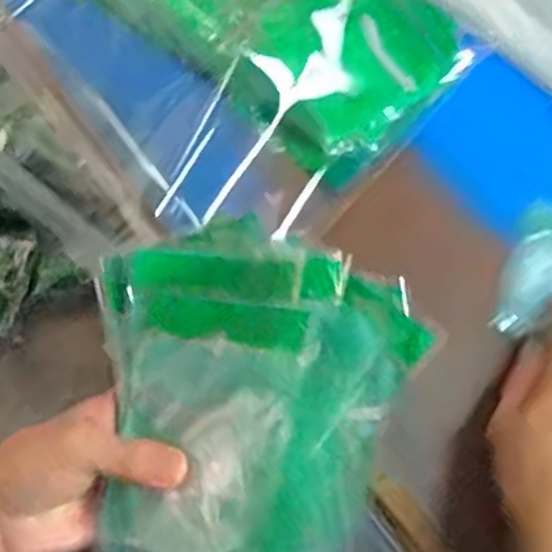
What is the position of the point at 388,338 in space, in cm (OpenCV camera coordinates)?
(5.9, 3.3, 38.7)

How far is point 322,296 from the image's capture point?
1.228 ft

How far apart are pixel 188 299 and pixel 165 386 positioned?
0.049 meters

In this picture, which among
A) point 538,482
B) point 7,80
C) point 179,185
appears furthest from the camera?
point 7,80

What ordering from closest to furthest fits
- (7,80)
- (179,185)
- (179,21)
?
(179,185) < (179,21) < (7,80)

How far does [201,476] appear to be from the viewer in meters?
0.368

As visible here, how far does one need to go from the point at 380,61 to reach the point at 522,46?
12.6cm

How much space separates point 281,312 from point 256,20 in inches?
8.96

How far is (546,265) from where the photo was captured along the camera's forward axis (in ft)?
1.592

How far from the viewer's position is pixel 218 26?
49.0 cm

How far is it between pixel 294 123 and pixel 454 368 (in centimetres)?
18.1

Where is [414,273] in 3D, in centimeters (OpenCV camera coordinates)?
(8.9, -0.2, 47.1)

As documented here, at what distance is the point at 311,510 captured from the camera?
0.379 meters

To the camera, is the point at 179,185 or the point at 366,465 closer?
the point at 366,465

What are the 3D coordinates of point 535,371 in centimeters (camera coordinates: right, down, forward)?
(14.8, 5.4, 42.4)

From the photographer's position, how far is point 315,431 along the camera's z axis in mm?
377

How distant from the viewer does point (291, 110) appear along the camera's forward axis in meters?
0.457

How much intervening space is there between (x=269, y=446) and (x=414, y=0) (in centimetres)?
33.9

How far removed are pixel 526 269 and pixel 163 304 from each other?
0.239 metres

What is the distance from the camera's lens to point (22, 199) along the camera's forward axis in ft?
3.680

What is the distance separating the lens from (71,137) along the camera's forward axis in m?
1.117

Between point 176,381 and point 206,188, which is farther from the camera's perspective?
point 206,188
